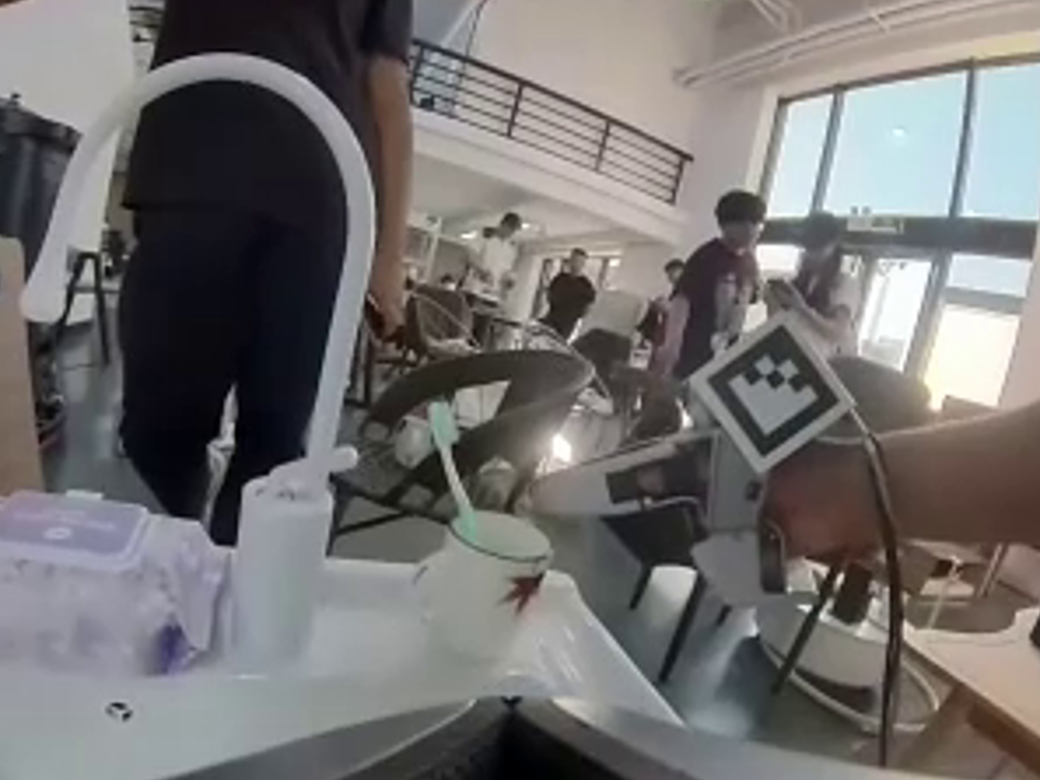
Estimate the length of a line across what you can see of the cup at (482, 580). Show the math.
Physical size ≈ 6.9 cm
Edge pixels: (436, 556), (526, 604)
Size in pixels = sqrt((526 - 436)^2 + (604 - 556)^2) = 102 px
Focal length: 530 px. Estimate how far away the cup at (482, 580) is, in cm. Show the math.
Distance from the camera = focal length * physical size / size in pixels = 530 * 6.9 / 102 = 35.9 cm
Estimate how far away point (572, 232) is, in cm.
618.2
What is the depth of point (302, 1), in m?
0.597
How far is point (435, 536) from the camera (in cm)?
169.0
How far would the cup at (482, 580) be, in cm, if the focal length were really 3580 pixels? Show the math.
Distance from the camera = focal length * physical size / size in pixels = 3580 * 6.9 / 102 = 242.2 cm
